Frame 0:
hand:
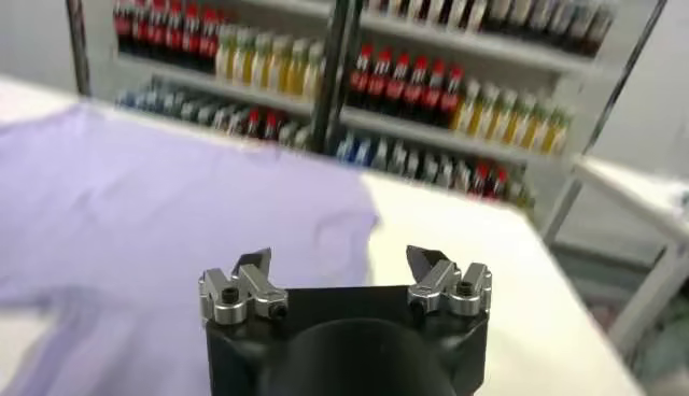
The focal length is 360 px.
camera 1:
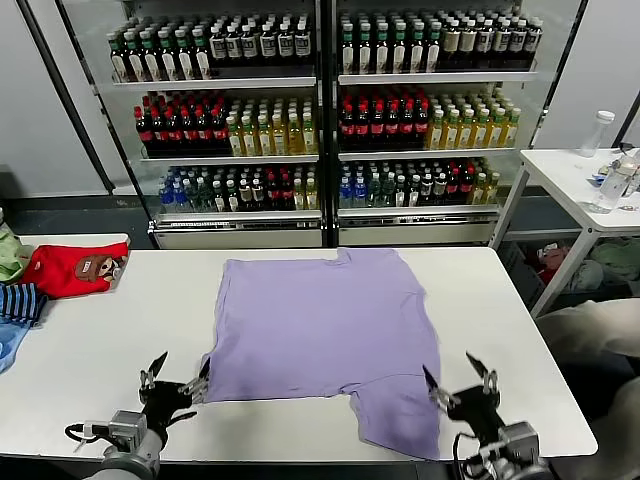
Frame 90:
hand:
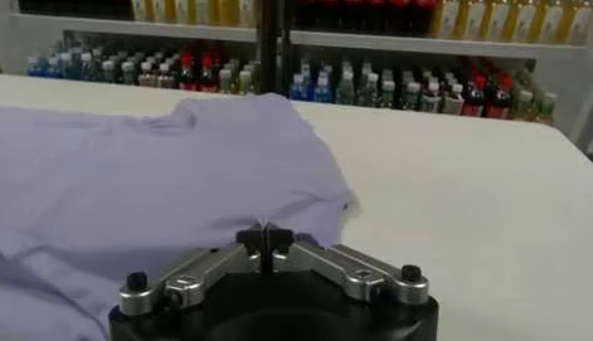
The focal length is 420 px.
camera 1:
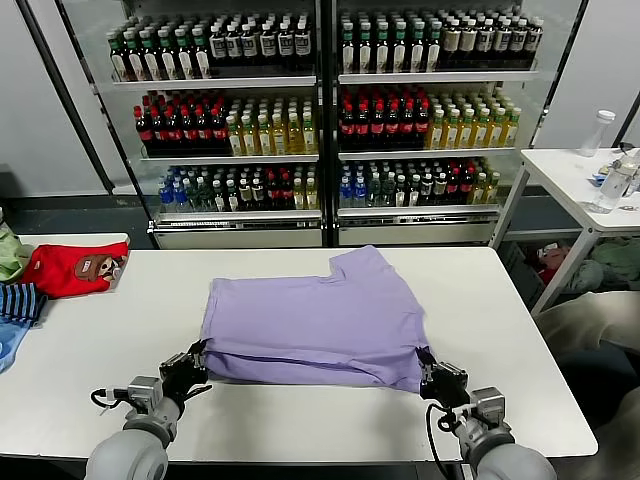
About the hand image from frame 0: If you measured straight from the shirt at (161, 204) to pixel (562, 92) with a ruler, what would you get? Best guess: 1.449 metres.
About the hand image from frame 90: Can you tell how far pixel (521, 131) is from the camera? The depth is 0.554 metres.
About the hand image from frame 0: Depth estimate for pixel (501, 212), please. Estimated at 0.460 metres.
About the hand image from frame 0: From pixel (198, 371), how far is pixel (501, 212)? About 0.386 metres.
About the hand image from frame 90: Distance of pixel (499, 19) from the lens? Pixel (499, 19) sits about 1.279 metres away.
